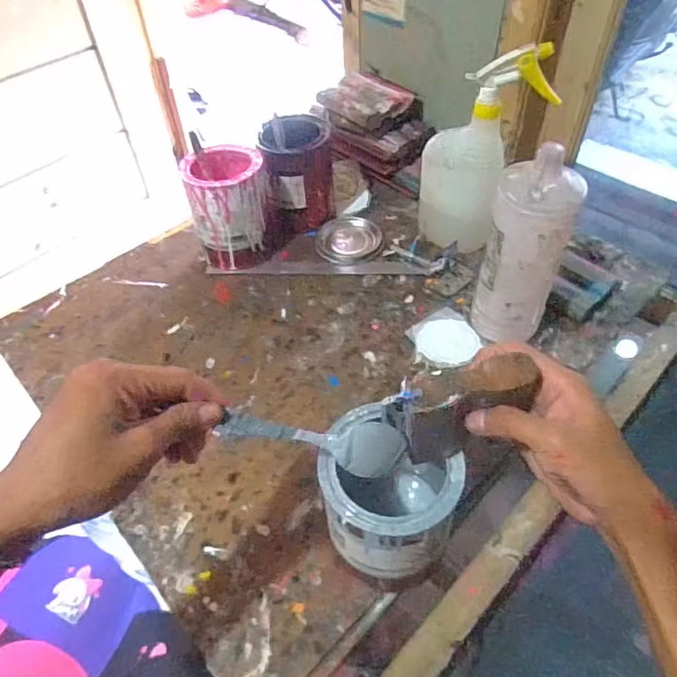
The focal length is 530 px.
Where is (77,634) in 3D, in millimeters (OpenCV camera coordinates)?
(-519, 589, 1047)

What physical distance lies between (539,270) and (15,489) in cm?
49.5

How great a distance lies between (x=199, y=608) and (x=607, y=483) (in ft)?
1.161

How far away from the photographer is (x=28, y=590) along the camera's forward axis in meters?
1.099

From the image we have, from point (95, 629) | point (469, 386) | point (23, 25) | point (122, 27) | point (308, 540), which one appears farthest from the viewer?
point (122, 27)

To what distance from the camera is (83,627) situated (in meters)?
1.054

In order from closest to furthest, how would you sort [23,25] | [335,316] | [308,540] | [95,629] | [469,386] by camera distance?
[469,386], [308,540], [335,316], [95,629], [23,25]

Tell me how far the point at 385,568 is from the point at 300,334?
1.091 ft

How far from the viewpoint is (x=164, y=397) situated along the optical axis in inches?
12.03

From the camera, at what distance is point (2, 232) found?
1421 mm

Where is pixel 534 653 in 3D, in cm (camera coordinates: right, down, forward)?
(15.8, 25.4, 42.5)

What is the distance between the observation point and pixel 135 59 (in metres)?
1.480

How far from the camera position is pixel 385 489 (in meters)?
0.500

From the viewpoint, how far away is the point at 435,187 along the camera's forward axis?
2.300 feet

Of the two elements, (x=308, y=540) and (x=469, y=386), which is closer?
(x=469, y=386)

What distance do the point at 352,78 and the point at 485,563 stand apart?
0.781 metres

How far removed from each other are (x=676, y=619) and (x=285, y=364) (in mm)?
449

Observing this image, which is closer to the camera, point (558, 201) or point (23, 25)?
point (558, 201)

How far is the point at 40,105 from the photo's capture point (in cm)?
135.6

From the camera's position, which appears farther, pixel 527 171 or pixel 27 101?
pixel 27 101

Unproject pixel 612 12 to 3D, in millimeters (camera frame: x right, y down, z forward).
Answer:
(357, -425, 686)

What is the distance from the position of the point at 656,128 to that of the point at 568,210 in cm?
241.4

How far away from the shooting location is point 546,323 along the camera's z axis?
2.176ft
